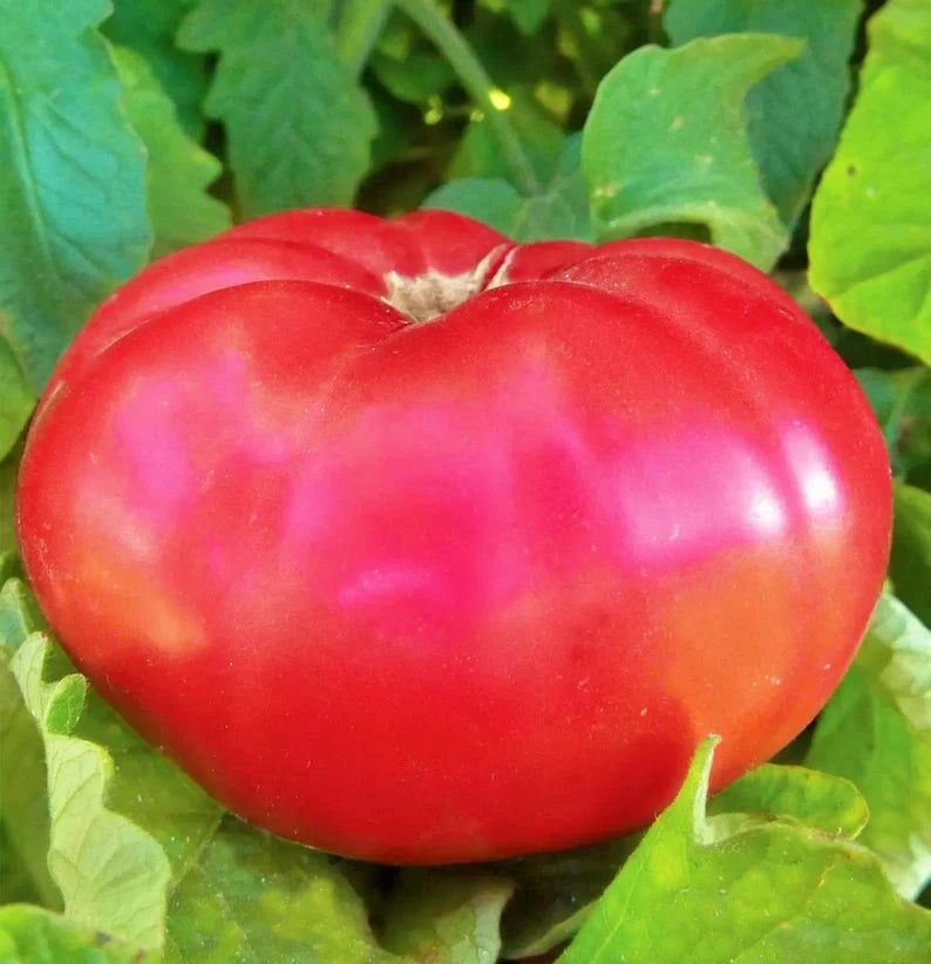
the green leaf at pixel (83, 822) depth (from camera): 20 centimeters.
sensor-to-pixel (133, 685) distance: 22 centimeters.
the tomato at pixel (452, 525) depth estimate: 20 centimeters.
